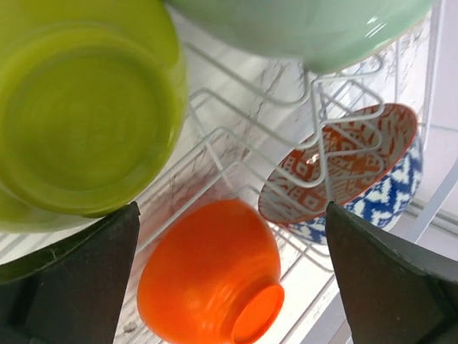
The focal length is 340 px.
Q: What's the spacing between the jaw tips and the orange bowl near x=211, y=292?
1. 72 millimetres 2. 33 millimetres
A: 1
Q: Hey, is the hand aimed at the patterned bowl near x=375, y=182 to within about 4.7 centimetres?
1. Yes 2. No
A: 2
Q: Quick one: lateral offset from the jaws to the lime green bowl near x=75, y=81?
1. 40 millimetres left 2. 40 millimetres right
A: 1
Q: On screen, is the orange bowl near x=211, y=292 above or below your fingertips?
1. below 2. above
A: 1
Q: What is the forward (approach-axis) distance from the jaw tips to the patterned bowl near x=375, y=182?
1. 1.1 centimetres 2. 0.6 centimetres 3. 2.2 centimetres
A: 3
